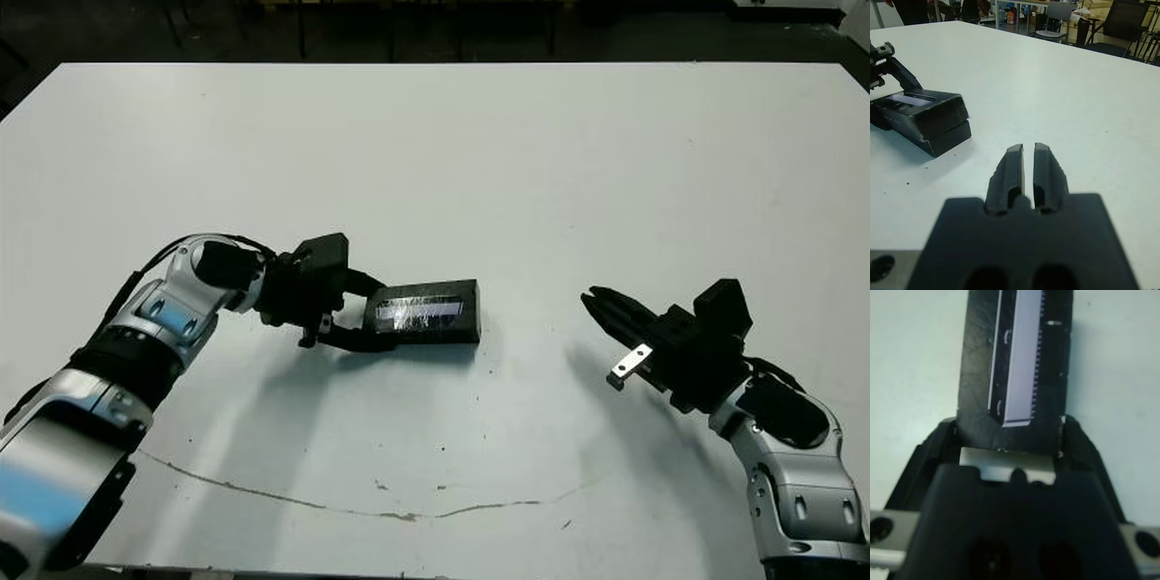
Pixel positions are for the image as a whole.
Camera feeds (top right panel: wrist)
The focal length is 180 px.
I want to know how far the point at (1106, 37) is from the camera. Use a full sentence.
Along the camera's viewing axis, the point at (1106, 37) is 231.9 centimeters out.

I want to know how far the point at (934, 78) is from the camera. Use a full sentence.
Along the camera's viewing axis, the point at (934, 78) is 37.0 centimeters out.

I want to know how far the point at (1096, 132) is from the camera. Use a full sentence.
Along the camera's viewing axis, the point at (1096, 132) is 23.5 centimeters out.

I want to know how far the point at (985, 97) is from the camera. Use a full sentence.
Along the camera's viewing axis, the point at (985, 97) is 30.7 centimeters out.

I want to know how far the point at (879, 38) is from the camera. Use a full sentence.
Along the camera's viewing axis, the point at (879, 38) is 62.4 centimeters out.

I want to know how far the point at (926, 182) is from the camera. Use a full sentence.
Along the camera's viewing axis, the point at (926, 182) is 17.3 centimeters out.

